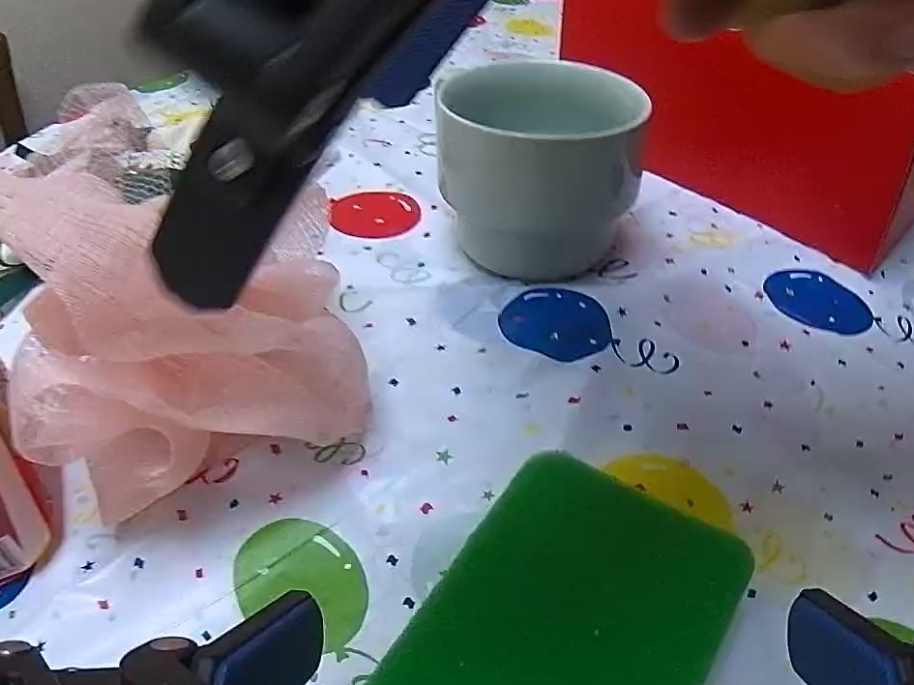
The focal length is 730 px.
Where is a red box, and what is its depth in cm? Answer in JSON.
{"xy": [768, 138], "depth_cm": 32.2}
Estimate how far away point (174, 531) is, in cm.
20.9
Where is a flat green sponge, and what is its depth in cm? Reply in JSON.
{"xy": [555, 641], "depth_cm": 16.4}
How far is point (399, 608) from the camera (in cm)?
20.1
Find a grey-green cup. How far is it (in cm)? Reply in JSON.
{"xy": [541, 167], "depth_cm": 25.5}
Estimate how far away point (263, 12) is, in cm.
7.3
